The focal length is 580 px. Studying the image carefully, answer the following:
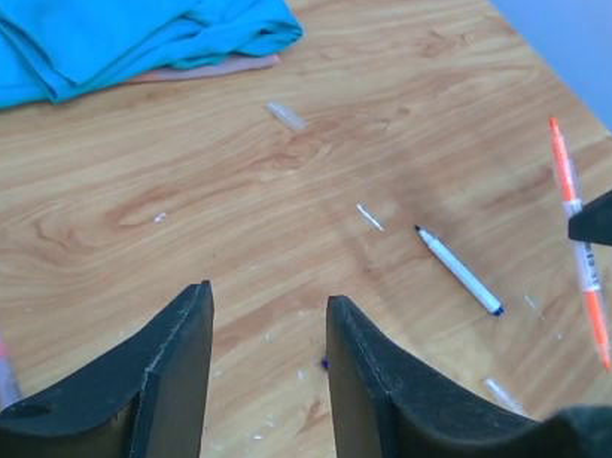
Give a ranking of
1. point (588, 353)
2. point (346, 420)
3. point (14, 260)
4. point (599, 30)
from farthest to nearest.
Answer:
point (599, 30) → point (588, 353) → point (14, 260) → point (346, 420)

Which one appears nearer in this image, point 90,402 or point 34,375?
point 90,402

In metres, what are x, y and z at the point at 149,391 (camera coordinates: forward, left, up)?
(0.084, 0.023, -0.024)

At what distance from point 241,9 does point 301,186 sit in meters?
0.15

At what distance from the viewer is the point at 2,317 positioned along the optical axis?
0.28 metres

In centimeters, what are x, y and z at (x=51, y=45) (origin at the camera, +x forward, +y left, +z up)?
(34.6, 15.6, 11.3)

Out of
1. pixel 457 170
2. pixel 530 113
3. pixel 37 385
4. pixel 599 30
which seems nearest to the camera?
pixel 37 385

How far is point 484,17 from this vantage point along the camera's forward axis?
0.68m

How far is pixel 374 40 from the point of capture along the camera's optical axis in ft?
1.83

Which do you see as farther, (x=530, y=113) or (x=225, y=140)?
(x=530, y=113)

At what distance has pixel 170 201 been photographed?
36.4 cm

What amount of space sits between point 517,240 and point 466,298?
0.305ft

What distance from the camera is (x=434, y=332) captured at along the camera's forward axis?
40.0cm

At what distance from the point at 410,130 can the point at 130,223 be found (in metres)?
0.27

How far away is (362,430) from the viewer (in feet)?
0.26

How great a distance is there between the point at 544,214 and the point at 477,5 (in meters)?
0.30

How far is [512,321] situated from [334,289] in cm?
14.7

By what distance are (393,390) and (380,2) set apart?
57.8cm

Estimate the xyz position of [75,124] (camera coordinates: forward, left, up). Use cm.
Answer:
(36.3, 14.8, 6.7)

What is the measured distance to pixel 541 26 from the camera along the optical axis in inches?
28.38

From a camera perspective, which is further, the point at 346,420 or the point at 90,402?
the point at 346,420

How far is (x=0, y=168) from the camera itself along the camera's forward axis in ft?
1.07

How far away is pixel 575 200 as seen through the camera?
311 mm
